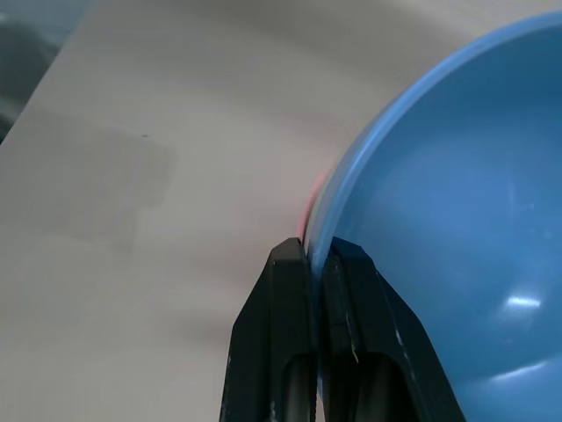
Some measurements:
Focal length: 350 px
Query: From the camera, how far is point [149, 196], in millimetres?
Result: ~187 mm
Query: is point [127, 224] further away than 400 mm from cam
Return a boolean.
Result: False
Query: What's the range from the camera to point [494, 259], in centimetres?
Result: ~12.5 cm
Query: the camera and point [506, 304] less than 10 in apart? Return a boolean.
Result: True
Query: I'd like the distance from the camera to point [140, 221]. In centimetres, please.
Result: ~18.2 cm
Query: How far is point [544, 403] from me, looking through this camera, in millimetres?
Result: ~129 mm
